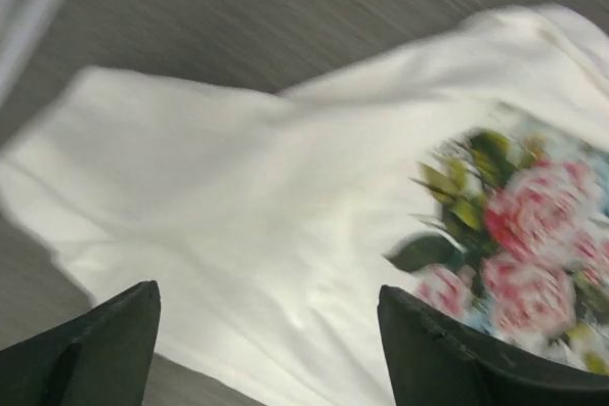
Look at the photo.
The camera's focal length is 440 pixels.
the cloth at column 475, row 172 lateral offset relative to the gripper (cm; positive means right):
14.3
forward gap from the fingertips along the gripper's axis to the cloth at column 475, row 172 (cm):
14.9
